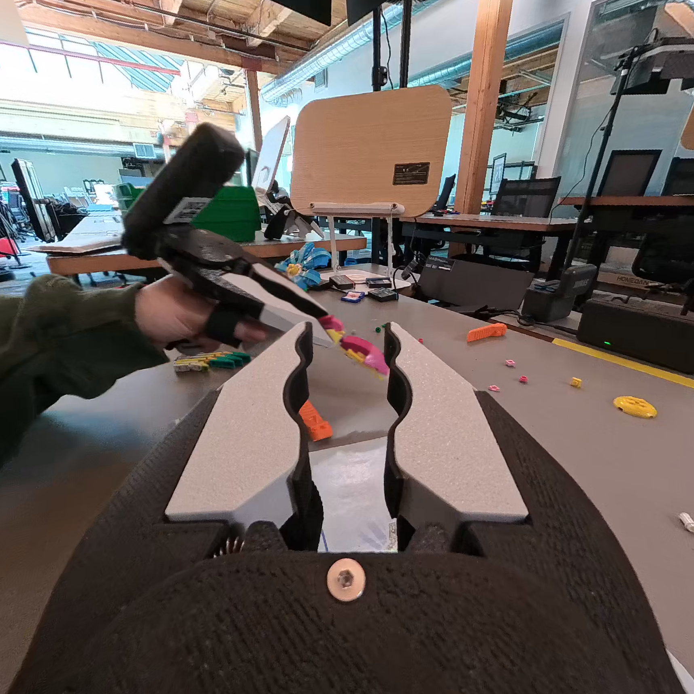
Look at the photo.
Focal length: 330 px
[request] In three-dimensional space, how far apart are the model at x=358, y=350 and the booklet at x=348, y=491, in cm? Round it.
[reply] 11
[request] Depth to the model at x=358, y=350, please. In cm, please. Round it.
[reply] 28
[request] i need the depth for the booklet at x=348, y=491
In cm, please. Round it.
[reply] 22
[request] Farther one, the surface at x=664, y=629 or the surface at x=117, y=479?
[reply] surface at x=117, y=479
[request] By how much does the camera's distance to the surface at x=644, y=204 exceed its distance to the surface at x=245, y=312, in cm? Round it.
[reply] 99
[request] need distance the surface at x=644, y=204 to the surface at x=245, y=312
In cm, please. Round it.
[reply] 165
